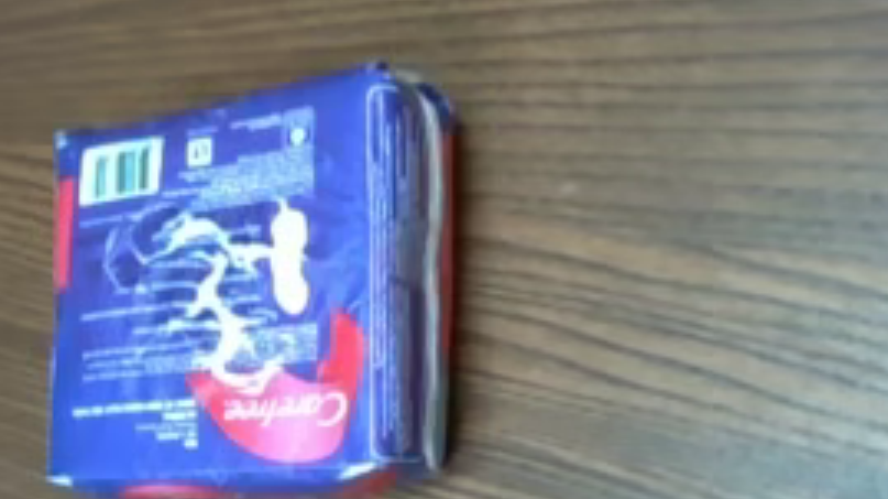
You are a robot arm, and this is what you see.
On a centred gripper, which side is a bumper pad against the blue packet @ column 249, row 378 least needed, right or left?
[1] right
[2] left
1
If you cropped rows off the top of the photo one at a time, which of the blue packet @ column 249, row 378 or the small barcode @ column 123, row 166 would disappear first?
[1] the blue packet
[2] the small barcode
2
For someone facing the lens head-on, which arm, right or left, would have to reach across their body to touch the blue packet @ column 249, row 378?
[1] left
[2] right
1
